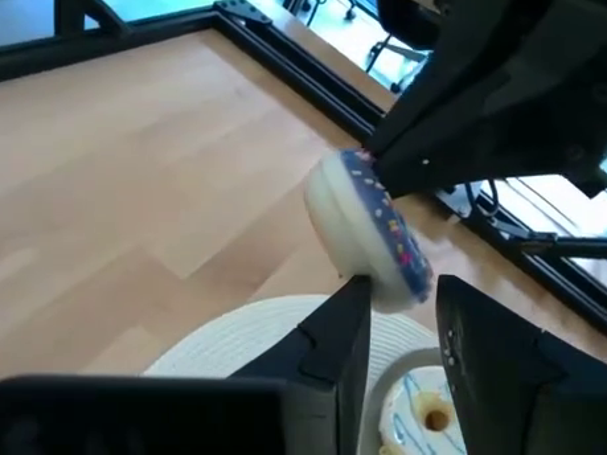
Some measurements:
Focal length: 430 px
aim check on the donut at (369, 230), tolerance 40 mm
yep

